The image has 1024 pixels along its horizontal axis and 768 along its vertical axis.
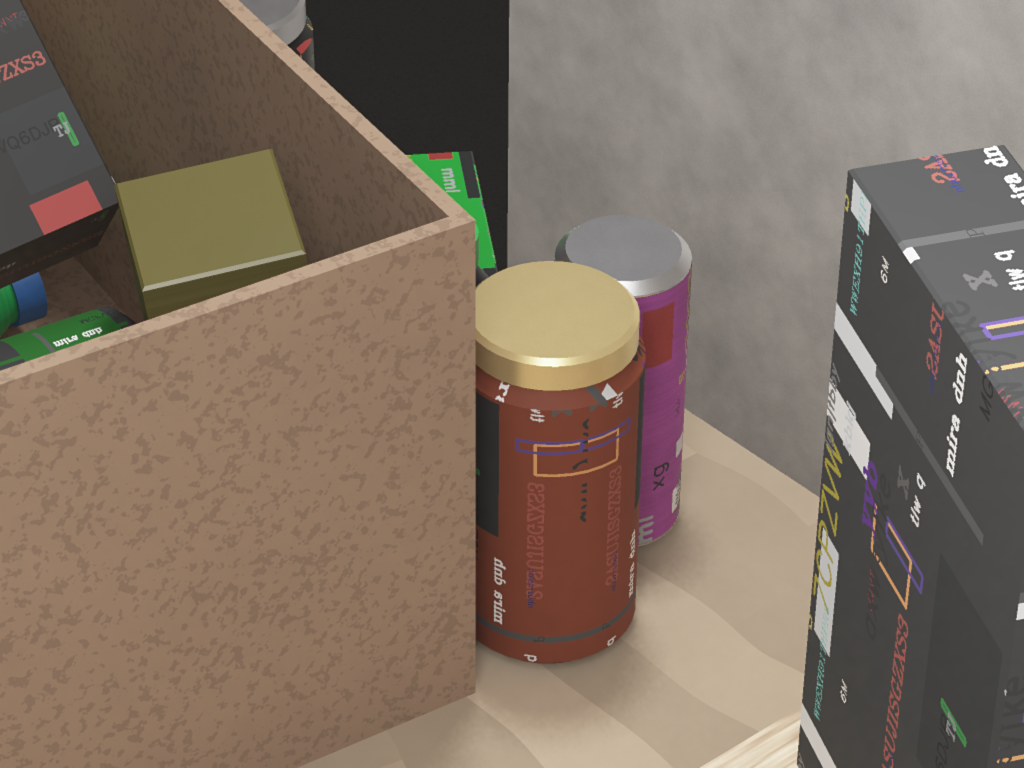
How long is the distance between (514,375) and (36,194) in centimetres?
19.1

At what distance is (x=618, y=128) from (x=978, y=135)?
0.293 metres

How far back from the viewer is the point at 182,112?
4.132 ft

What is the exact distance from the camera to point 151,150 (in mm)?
1303

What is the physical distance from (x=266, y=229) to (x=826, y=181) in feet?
2.274

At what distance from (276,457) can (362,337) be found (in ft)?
0.169

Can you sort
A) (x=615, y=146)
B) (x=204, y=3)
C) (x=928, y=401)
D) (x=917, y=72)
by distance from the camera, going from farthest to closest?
(x=615, y=146), (x=917, y=72), (x=204, y=3), (x=928, y=401)

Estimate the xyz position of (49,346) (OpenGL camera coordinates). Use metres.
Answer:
(-0.165, 0.013, -1.120)

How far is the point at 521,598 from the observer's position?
1.196 m

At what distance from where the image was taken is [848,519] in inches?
26.68

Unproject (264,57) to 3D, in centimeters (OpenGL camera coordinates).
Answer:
(-9.2, 12.1, -117.0)

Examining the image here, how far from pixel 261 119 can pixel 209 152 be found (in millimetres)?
62

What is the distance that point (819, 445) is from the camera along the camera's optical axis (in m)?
1.829

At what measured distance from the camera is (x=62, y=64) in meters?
1.363

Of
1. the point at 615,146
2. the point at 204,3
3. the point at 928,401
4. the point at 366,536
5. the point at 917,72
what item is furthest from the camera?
the point at 615,146

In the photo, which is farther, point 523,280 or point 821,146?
point 821,146

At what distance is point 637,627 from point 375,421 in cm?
18.9

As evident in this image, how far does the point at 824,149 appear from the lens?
1.717 meters

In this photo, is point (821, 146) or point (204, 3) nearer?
point (204, 3)

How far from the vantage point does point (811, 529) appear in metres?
1.288

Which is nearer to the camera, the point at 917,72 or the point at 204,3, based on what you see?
the point at 204,3

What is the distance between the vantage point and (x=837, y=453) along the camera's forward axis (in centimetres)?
67.8

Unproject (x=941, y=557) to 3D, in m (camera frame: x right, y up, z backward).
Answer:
(0.086, -0.035, -0.626)
